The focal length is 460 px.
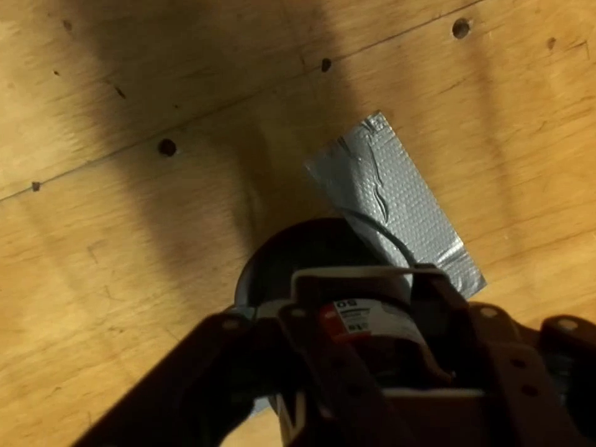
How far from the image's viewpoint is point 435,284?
15.2cm

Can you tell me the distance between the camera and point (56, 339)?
10.05 inches

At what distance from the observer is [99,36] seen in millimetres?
208

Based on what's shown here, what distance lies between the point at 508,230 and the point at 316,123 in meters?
0.129

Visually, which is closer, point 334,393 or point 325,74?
point 334,393

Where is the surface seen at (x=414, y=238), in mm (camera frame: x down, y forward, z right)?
(8, 258, 65)

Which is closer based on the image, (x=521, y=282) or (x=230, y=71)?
(x=230, y=71)

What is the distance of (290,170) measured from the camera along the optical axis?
0.240 meters

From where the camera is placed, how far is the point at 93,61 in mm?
211

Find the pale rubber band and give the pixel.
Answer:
[356, 271]

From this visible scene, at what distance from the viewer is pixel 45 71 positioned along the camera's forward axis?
8.26 inches

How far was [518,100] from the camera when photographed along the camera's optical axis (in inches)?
9.56

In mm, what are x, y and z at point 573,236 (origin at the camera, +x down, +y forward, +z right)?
(8, 274, 162)

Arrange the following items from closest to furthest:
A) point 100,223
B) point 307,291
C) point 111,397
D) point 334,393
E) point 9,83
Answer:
point 334,393, point 307,291, point 9,83, point 100,223, point 111,397

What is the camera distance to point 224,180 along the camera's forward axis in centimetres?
23.7

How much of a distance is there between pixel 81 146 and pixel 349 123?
13.5 centimetres

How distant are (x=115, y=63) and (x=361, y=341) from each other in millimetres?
171

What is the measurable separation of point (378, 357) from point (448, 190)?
0.481ft
